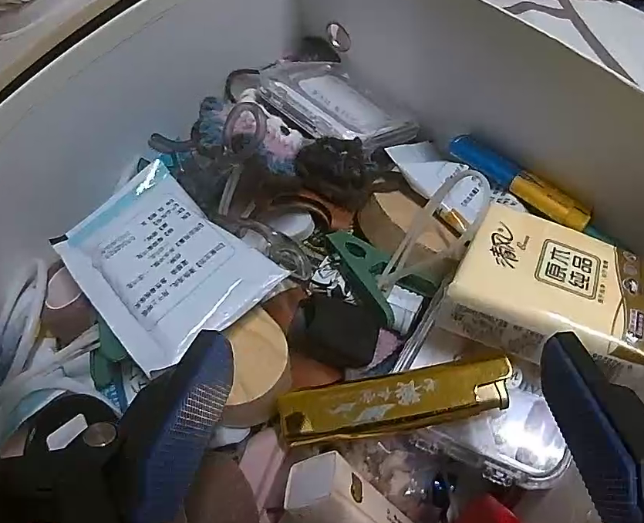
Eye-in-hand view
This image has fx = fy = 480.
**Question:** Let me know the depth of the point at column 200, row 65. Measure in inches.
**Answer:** 9.7 in.

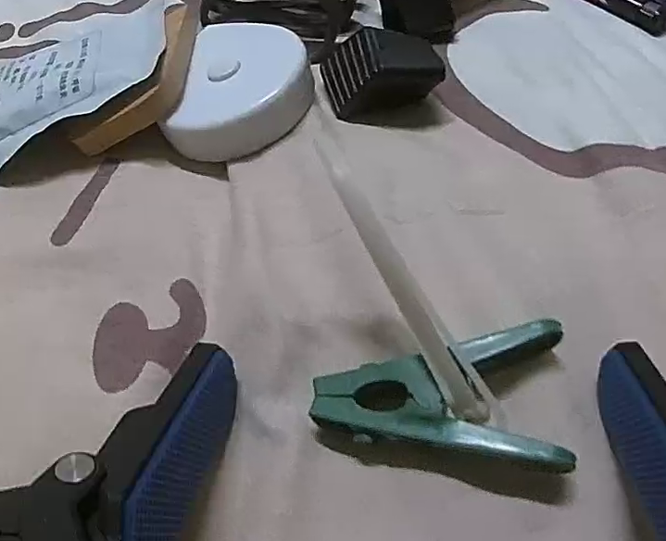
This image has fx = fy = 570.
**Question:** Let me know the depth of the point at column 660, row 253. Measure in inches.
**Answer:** 5.3 in.

